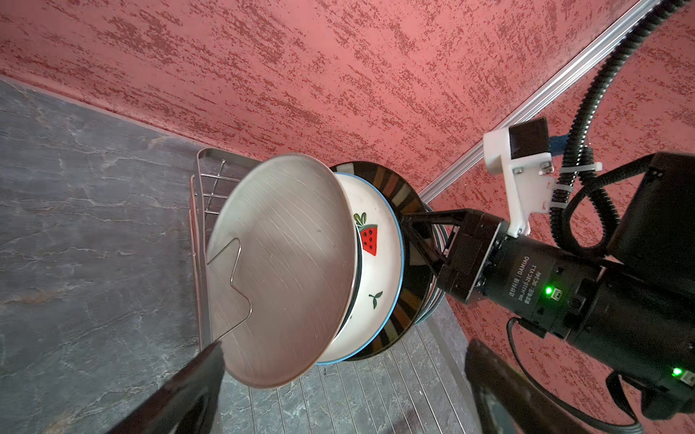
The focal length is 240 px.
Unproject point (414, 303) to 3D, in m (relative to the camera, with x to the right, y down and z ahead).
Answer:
(0.068, 0.081, 0.240)

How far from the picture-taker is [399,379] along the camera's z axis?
0.41m

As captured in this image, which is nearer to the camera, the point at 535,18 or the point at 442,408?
the point at 442,408

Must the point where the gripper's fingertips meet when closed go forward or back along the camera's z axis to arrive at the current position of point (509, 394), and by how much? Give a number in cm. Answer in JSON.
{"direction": "back", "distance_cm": 2.3}

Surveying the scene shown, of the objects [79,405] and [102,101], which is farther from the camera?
[102,101]

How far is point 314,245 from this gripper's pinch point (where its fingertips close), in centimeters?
13.5

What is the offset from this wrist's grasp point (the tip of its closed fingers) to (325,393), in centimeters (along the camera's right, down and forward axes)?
(-2.5, 16.7, 22.6)

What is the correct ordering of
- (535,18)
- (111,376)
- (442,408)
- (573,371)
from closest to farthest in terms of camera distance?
(111,376)
(442,408)
(535,18)
(573,371)

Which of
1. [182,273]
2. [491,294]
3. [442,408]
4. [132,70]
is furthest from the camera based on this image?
[442,408]

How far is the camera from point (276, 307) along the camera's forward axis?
222mm

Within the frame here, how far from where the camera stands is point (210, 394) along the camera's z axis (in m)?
0.09

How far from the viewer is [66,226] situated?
0.25 m

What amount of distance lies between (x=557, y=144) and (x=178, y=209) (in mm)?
422

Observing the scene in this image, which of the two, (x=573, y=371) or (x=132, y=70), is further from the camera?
(x=573, y=371)

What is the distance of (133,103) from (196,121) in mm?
84

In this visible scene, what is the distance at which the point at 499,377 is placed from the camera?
2.93 inches

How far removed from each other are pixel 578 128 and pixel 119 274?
40.6cm

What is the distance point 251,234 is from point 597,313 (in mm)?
281

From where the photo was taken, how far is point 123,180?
0.31 meters

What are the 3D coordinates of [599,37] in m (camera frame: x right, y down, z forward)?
(0.587, -0.386, 0.563)

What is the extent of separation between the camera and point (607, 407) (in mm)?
496

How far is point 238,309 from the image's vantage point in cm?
23.8

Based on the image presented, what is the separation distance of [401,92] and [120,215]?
1.628ft

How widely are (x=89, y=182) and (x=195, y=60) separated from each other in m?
0.20

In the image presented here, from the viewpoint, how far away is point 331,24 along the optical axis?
36.6 cm

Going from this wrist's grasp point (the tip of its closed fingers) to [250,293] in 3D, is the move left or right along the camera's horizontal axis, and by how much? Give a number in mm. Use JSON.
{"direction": "left", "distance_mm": 91}

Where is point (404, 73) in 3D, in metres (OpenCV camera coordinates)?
(0.116, -0.255, 0.470)
